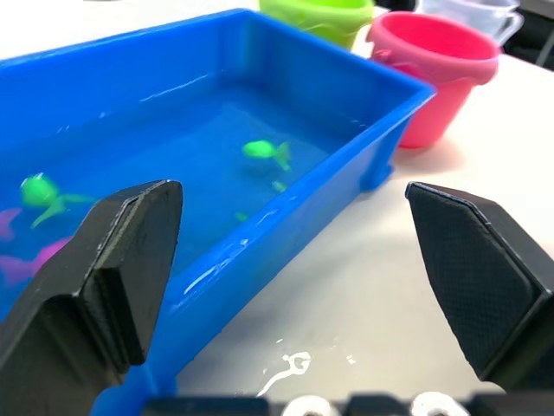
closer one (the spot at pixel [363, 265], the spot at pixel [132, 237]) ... spot at pixel [132, 237]
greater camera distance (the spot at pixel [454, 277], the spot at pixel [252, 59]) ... spot at pixel [252, 59]
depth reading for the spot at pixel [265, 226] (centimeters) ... 14.1
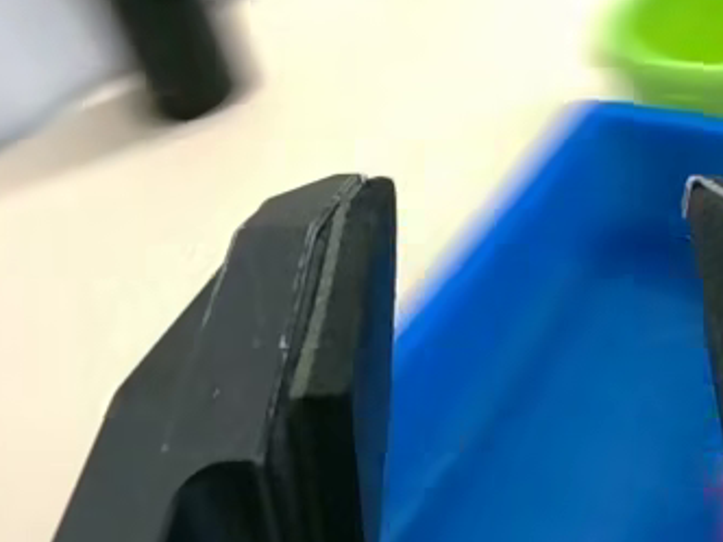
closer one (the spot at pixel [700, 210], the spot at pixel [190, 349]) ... spot at pixel [190, 349]
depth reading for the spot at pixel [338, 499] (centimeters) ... 6.4
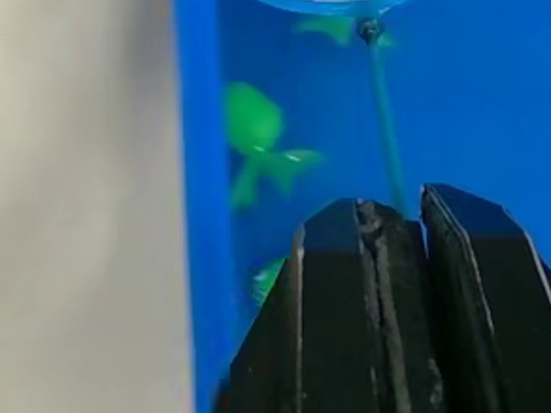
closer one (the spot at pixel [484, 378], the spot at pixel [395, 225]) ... spot at pixel [484, 378]
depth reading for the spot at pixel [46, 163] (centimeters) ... 25.3
